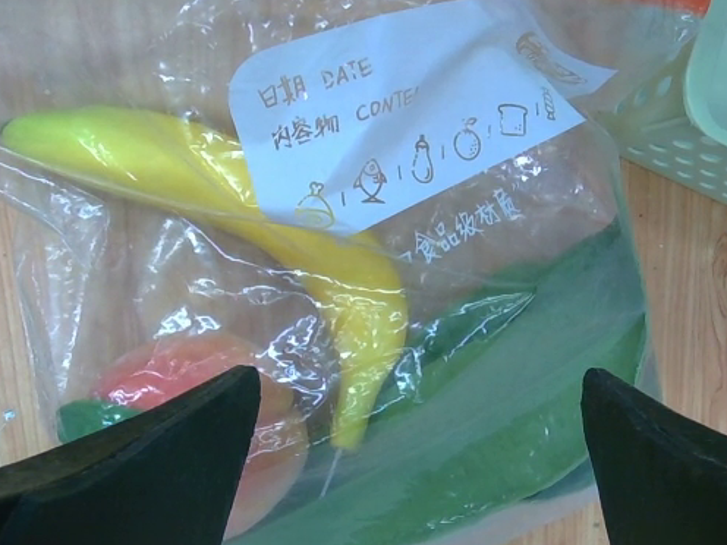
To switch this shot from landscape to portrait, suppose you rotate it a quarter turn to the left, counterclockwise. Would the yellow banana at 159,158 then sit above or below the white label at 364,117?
below
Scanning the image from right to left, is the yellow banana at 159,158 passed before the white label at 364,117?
no
